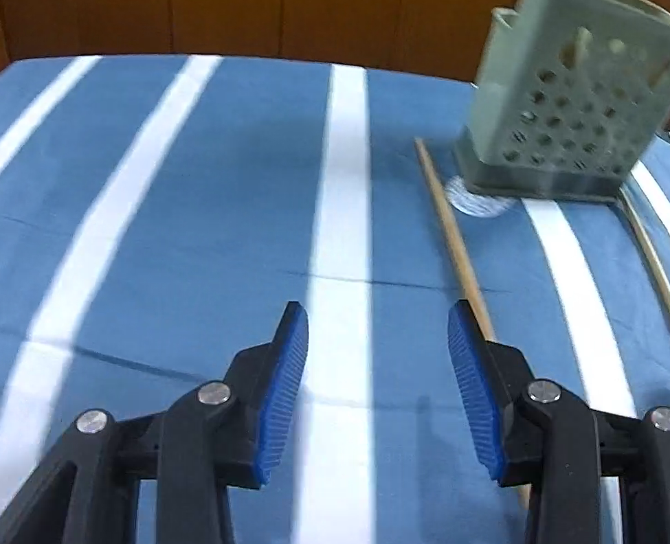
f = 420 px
Input: Can you tell how far the surface at x=520, y=91 is from the camera (cm)? Number only.
Output: 19.3
Input: Would the surface at x=209, y=180 be farther from the viewpoint than the surface at x=471, y=478? Yes or no?
Output: Yes.
Input: What is the distance between the camera and the surface at x=462, y=216 (cm)? Number only.
Output: 23.8
